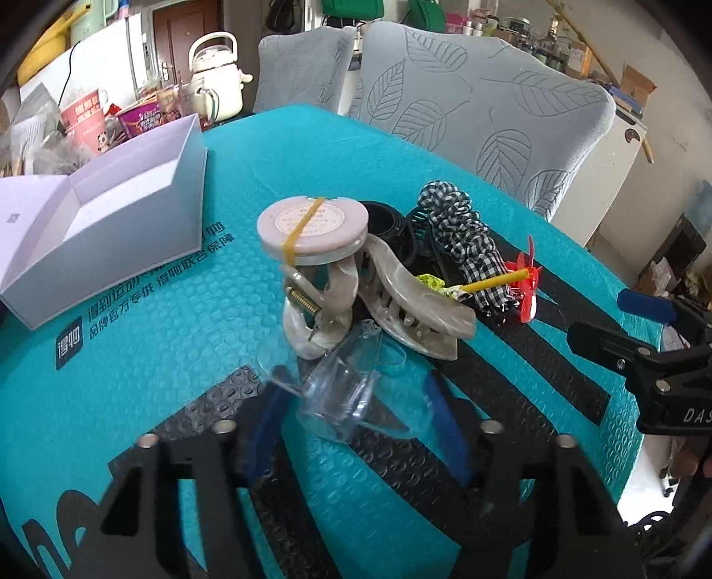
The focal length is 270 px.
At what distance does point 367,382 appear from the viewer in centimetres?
12.3

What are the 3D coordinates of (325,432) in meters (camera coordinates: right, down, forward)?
(-0.013, 0.058, 0.111)

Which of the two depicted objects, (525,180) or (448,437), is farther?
(525,180)

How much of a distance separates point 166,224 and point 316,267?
0.118 meters

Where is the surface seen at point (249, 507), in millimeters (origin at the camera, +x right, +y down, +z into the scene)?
(-46, 90, 87)

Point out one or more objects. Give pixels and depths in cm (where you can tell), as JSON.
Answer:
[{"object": "checkered scrunchie", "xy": [463, 236], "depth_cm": 15.1}, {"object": "black ring", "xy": [386, 222]}, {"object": "open white box", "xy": [130, 201]}, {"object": "kettle", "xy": [217, 85]}]

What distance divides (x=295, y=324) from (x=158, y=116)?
1.597ft

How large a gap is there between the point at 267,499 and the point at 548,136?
46.6 cm

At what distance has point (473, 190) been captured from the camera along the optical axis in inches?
8.96

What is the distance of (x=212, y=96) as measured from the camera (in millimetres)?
291

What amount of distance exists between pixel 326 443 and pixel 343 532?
4.3 centimetres

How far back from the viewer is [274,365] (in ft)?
0.423

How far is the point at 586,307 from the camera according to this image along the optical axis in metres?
0.150

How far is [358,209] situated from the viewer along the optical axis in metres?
0.132

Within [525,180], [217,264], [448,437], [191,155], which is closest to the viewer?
[448,437]

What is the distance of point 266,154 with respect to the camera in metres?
0.265

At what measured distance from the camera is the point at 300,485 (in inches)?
3.79

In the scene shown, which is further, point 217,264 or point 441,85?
point 441,85
